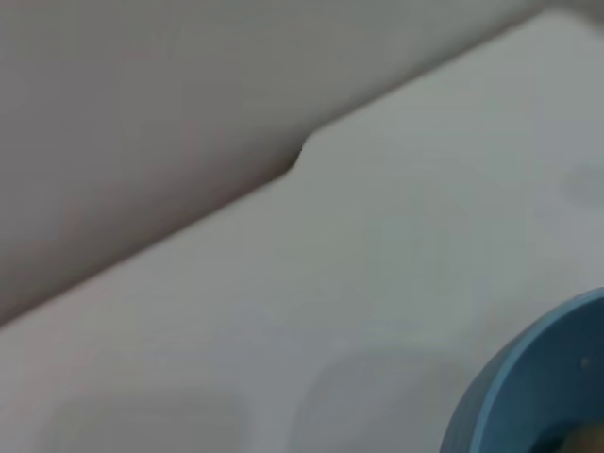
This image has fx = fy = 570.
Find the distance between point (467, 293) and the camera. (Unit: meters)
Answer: From the viewpoint of this photo, point (467, 293) is 0.39 m away.
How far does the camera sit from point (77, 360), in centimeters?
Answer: The estimated depth of point (77, 360) from the camera is 33 cm.
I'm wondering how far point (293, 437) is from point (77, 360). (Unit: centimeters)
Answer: The straight-line distance between point (77, 360) and point (293, 437) is 13 cm.
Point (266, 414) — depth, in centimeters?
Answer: In this image, the depth of point (266, 414) is roughly 32 cm.
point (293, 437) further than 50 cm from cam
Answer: no
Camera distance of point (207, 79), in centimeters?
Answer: From the viewpoint of this photo, point (207, 79) is 37 cm away.
